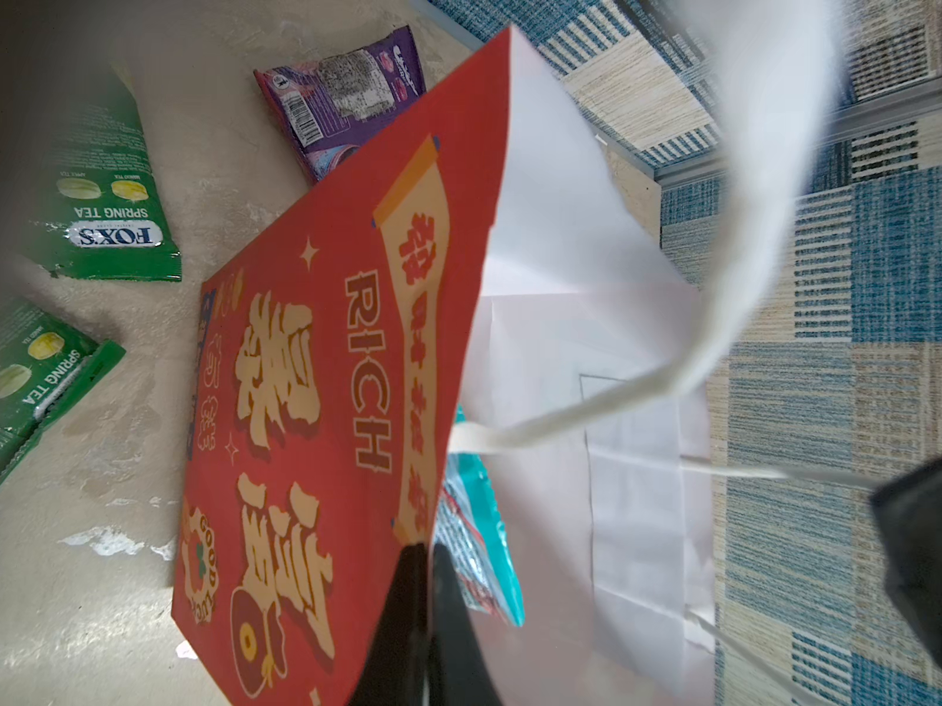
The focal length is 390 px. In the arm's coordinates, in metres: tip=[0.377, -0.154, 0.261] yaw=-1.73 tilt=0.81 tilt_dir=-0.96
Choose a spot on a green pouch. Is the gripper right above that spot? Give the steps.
Green pouch: at (102, 236)
Going straight down, the gripper lands at: (215, 433)
Error right in the image ≈ -0.068 m
Error up in the image ≈ 0.116 m
Image right, in the arm's axes = (cos(yaw), sin(yaw)) = (cos(-1.73), sin(-1.73)) = (-0.159, -0.987)
Image up, in the arm's axes = (-sin(yaw), cos(yaw)) = (0.987, -0.159)
Move = error right × image right + error up × image up = -0.068 × (-0.159, -0.987) + 0.116 × (0.987, -0.159) = (0.125, 0.049) m
Target = tip + move = (0.377, -0.154) + (0.125, 0.049) = (0.502, -0.105) m
Distance to move = √(0.125² + 0.049²) = 0.134 m
Lined up (within 0.02 m)? 0.134 ≥ 0.02, so no
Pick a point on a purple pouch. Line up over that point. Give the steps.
Purple pouch: at (334, 99)
Going straight down, the gripper lands at: (215, 433)
Error right in the image ≈ 0.072 m
Error up in the image ≈ 0.247 m
Image right, in the arm's axes = (cos(yaw), sin(yaw)) = (cos(-1.73), sin(-1.73)) = (-0.159, -0.987)
Image up, in the arm's axes = (-sin(yaw), cos(yaw)) = (0.987, -0.159)
Move = error right × image right + error up × image up = 0.072 × (-0.159, -0.987) + 0.247 × (0.987, -0.159) = (0.232, -0.110) m
Target = tip + move = (0.377, -0.154) + (0.232, -0.110) = (0.609, -0.264) m
Distance to move = √(0.232² + (-0.110)²) = 0.257 m
Lined up before moving (within 0.02 m)? 0.257 ≥ 0.02, so no
